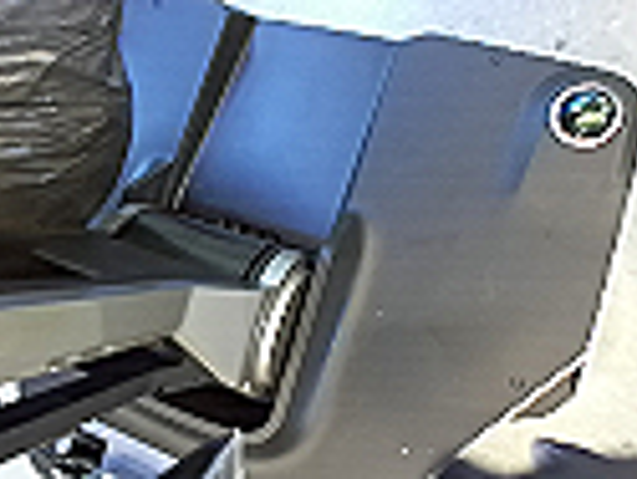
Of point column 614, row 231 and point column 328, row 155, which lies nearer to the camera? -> I'd say point column 614, row 231.
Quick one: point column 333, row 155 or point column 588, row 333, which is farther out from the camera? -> I'd go with point column 333, row 155.
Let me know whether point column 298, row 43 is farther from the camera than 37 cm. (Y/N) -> Y
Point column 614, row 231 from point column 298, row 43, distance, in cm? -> They're about 37.3 cm apart.
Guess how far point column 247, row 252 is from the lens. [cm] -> 37.2 cm, roughly.
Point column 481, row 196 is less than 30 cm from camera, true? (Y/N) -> N
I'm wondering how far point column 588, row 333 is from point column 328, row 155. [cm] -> The distance is about 28.4 cm.
